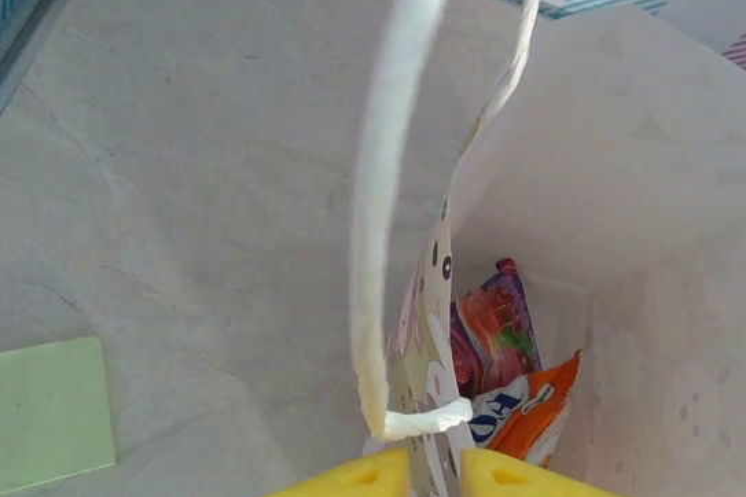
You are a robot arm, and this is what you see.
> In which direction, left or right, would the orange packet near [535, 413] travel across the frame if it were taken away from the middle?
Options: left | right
right
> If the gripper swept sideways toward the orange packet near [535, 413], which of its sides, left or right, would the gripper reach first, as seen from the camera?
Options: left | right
left
